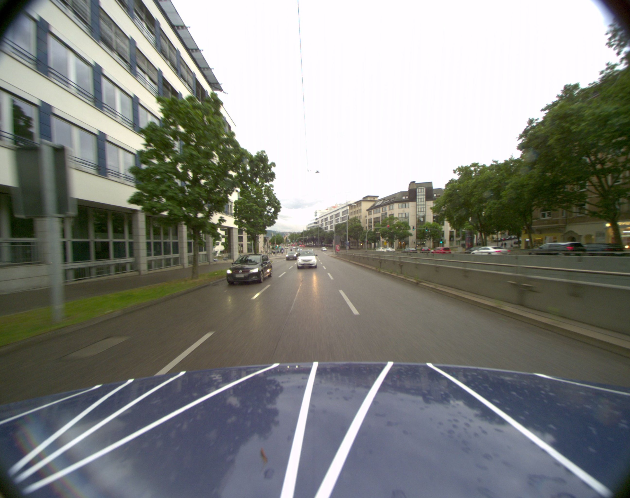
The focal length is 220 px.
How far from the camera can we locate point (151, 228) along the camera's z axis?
1828 centimetres

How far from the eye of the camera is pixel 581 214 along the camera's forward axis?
984 inches

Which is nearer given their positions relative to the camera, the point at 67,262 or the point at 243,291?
the point at 243,291

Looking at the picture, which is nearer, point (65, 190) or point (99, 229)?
point (65, 190)

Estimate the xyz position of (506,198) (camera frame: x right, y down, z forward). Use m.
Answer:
(22.14, -6.19, 25.70)

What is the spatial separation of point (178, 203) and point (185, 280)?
4783 millimetres

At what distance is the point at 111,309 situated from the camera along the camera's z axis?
6.37 meters

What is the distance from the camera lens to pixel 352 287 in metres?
9.55

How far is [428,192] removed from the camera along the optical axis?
79936mm

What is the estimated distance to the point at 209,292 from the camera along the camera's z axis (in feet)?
31.0

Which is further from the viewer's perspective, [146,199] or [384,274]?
[384,274]

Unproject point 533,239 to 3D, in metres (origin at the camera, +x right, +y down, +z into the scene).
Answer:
(36.31, -2.05, 36.92)

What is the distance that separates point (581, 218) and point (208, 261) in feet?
159

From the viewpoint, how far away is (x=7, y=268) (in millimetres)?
8272

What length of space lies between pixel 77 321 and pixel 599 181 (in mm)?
40940

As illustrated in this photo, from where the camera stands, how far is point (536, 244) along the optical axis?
1432 inches

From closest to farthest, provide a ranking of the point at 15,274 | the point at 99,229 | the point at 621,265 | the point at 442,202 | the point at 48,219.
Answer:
the point at 48,219, the point at 15,274, the point at 621,265, the point at 99,229, the point at 442,202

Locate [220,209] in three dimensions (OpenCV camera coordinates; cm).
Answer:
(-522, -230, 1208)

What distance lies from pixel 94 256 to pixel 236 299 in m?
12.3

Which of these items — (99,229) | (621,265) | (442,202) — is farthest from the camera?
(442,202)

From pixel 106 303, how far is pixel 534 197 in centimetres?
3811

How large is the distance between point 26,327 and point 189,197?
20.5 ft

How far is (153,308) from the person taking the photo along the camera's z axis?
6.86 meters
